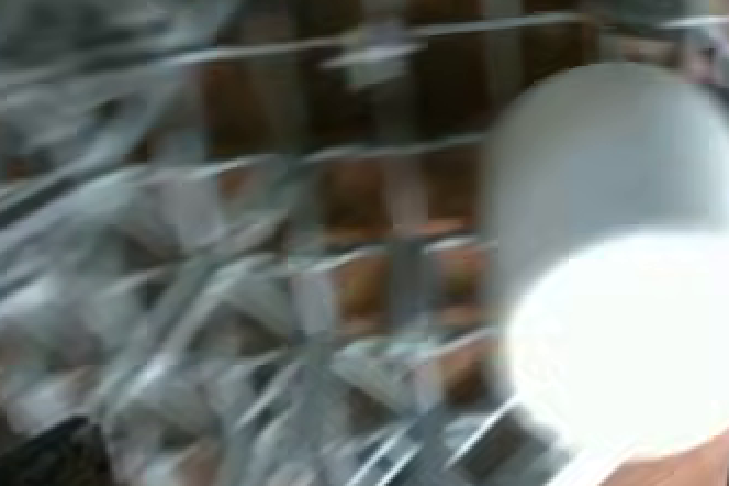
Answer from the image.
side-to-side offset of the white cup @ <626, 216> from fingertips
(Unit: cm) Right: 4.0 cm.
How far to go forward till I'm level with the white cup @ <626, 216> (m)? ~0.054 m.
